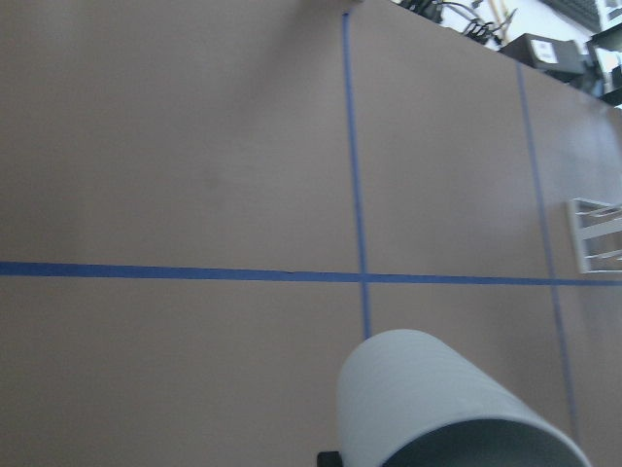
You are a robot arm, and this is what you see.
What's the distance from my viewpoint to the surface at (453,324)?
55.1 centimeters.
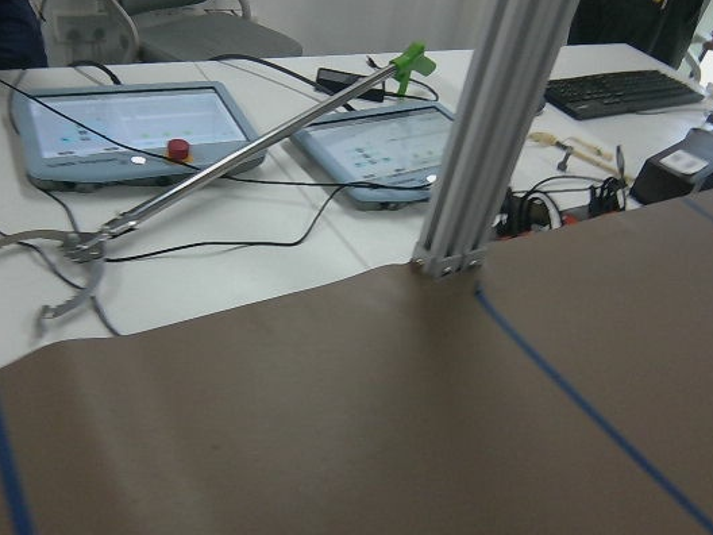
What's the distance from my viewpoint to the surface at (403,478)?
41.9 centimeters.
